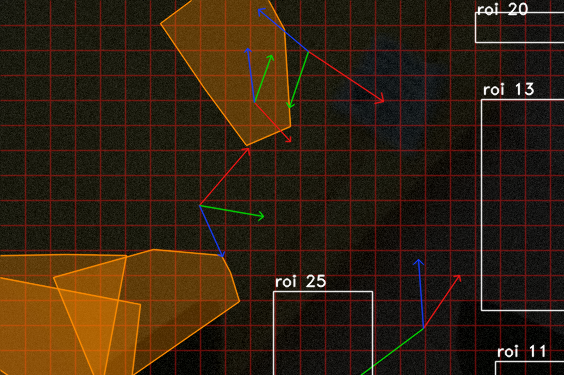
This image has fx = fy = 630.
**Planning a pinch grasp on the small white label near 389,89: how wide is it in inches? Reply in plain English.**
0.8 inches

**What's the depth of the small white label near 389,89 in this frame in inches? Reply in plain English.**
Roughly 5.7 inches from the viewpoint.

